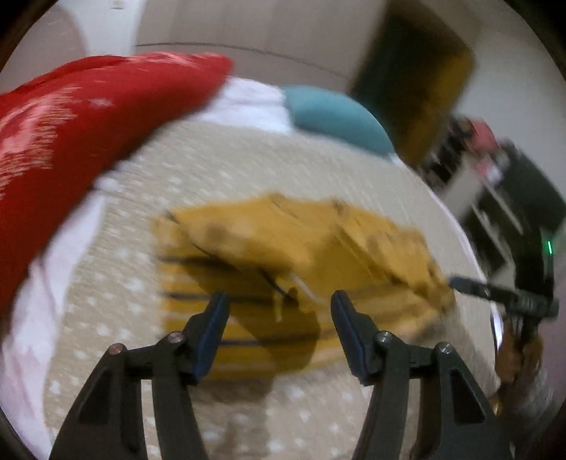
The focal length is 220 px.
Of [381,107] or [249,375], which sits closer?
[249,375]

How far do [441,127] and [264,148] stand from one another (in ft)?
7.905

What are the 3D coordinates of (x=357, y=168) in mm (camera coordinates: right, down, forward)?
(212, -186, 549)

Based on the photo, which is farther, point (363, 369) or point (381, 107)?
point (381, 107)

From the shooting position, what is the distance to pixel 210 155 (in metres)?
0.378

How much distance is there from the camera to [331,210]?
367 millimetres

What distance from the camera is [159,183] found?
295 mm

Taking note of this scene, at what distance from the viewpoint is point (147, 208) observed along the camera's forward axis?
0.847ft

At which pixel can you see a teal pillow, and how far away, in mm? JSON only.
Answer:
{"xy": [336, 117], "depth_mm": 602}

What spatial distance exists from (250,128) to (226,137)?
12.3cm

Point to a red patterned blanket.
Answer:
(71, 142)

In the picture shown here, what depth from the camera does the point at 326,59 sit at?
139.8 cm

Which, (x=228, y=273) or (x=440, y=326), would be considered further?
(x=440, y=326)

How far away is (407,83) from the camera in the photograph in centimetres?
197.7

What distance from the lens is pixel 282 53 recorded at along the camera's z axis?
132.5 cm

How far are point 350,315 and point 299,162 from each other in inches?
16.55

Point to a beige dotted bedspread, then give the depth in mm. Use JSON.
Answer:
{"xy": [142, 283], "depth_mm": 199}

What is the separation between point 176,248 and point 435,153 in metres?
2.547

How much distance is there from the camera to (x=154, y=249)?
22.9 cm

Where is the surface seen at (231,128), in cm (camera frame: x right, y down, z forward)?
(-11.6, -25.7, 46.4)
